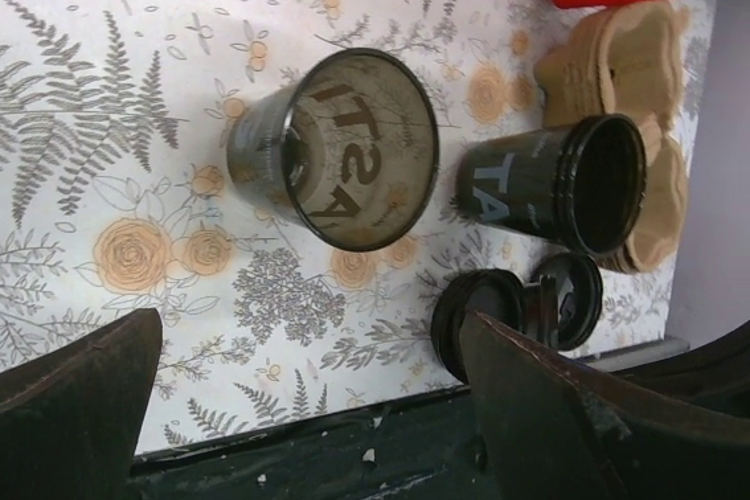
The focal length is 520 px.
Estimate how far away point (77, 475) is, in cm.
9.9
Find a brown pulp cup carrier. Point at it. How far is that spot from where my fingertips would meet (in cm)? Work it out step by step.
Where the fingertips would meet: at (311, 324), depth ~ 14.9 cm
Brown pulp cup carrier: at (619, 65), depth ~ 42.3 cm
Ahead = object depth - fingertip depth = 42.3 - 14.9 = 27.4 cm
Right of the fingertips ~ 25.2 cm
Down from the fingertips ~ -18.0 cm
Total distance = sqrt(ahead**2 + right**2 + down**2) = sqrt(27.4**2 + 25.2**2 + (-18.0)**2) = 41.3 cm
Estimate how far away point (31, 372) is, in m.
0.095
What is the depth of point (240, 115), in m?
0.287
